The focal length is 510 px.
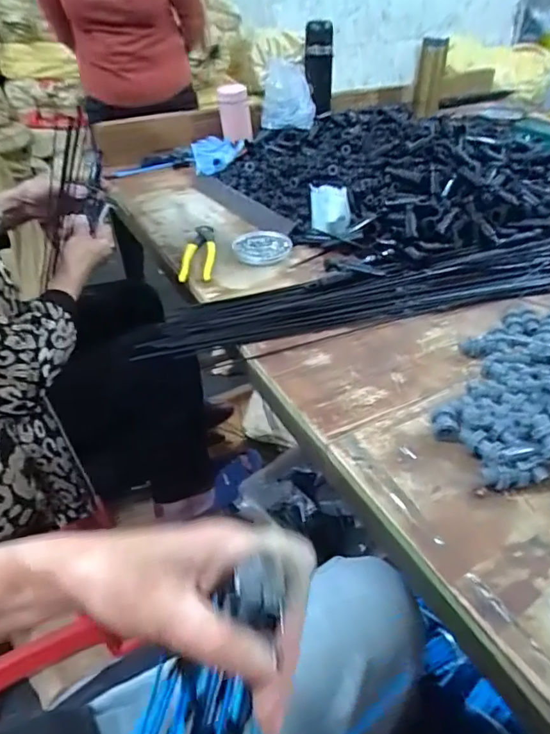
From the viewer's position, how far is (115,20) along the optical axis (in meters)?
1.421

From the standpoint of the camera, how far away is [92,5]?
4.408 feet

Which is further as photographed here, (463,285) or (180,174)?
(180,174)

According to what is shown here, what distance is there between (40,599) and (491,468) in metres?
0.353

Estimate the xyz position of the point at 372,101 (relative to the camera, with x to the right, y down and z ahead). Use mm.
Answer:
(250, -681, 1315)

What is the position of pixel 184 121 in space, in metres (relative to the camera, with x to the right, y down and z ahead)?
(-0.197, -0.534, 1.122)

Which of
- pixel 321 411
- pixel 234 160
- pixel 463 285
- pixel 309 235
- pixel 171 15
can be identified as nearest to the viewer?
pixel 321 411

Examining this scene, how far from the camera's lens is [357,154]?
3.212ft

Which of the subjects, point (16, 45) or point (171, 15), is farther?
point (16, 45)

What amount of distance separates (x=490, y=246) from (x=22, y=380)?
0.652 meters

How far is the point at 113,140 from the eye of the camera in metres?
1.094

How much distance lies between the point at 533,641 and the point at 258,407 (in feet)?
3.655

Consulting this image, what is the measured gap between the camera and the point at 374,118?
3.403 feet

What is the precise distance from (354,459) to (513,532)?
0.473 ft

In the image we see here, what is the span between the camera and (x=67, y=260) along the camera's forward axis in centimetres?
79.6

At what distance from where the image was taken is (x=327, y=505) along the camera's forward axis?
3.453ft

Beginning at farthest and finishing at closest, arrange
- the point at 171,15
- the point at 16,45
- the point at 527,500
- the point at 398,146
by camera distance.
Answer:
the point at 16,45 > the point at 171,15 > the point at 398,146 > the point at 527,500

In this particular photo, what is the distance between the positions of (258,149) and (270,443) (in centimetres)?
76.7

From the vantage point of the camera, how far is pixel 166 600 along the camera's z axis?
9.96 inches

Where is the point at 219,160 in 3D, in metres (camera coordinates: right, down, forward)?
(-0.111, -0.414, 1.030)

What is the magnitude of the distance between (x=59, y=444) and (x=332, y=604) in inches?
18.65

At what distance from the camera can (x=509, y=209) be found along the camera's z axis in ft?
2.522

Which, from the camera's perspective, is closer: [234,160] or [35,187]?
[35,187]
